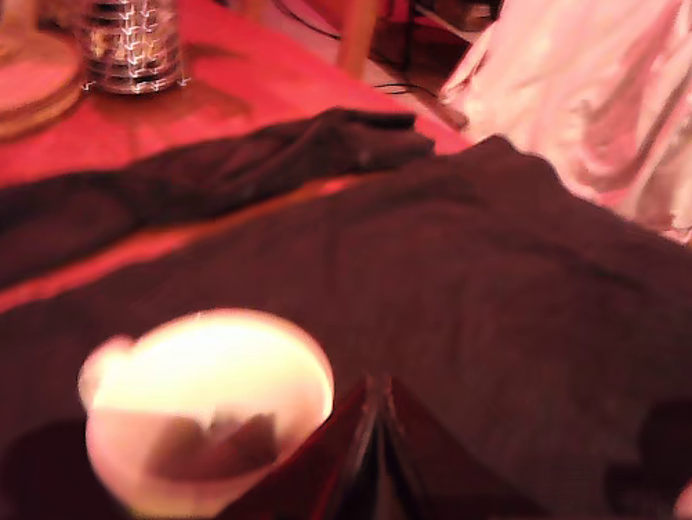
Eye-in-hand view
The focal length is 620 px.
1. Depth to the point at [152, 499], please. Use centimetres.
18.9 cm.
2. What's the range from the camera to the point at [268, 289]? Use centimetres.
37.3 cm.
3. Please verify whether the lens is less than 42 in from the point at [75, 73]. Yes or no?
Yes.
